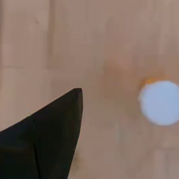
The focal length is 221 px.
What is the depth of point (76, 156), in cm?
19.3
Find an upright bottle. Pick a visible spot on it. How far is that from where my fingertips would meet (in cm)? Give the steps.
Where the fingertips would meet: at (136, 96), depth: about 10.9 cm
Upright bottle: at (162, 102), depth: about 12.8 cm
Forward = object depth - fingertip depth = 12.8 - 10.9 = 1.9 cm
Right of the fingertips: about 1.7 cm
Down from the fingertips: about 0.7 cm
Straight-line distance = sqrt(forward^2 + right^2 + down^2) = sqrt(1.9^2 + 1.7^2 + 0.7^2) = 2.6 cm
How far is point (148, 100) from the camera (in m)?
0.13
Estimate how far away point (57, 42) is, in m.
0.20
